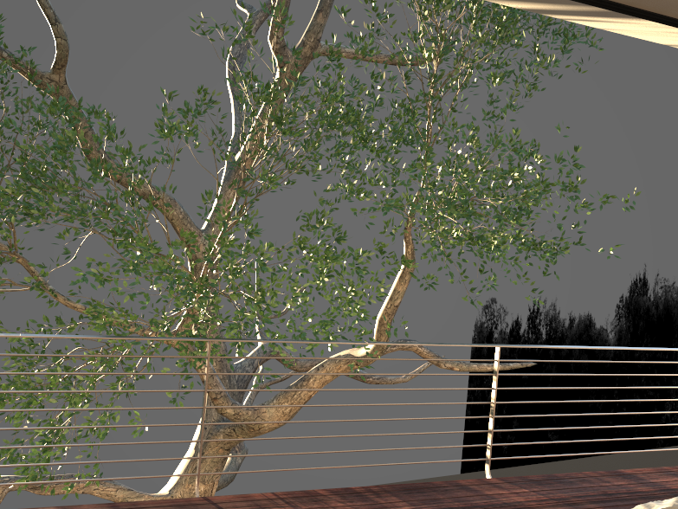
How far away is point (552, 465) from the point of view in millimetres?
30442

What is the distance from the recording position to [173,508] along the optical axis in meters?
3.68

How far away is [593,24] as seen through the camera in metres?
4.06

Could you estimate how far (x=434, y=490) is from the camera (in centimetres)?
411

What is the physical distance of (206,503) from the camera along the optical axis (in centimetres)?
377

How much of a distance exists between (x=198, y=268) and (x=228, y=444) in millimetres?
2662

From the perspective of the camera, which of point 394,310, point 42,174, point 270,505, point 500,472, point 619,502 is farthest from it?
point 500,472

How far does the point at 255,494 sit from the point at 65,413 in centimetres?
432

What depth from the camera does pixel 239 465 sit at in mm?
15103

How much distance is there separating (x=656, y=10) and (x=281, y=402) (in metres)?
8.61

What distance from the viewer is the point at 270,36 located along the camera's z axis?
1100 cm

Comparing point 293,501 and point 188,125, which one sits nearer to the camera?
point 293,501

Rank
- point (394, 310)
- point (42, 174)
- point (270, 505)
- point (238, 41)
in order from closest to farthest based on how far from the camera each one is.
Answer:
point (270, 505)
point (238, 41)
point (42, 174)
point (394, 310)

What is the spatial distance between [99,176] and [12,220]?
91cm

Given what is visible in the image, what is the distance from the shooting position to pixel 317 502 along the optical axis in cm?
384

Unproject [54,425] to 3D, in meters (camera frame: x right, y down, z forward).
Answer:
(-2.37, 1.43, 6.77)

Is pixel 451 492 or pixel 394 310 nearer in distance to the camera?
pixel 451 492

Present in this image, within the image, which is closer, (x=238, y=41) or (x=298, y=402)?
(x=238, y=41)

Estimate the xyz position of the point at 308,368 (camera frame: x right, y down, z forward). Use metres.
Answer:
(-0.52, 2.01, 13.71)

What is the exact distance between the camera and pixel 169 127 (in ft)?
23.2

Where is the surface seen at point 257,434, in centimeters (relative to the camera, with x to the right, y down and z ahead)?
(-116, 260, 1130)

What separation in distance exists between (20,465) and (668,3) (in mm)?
3504

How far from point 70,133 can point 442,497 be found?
158 inches
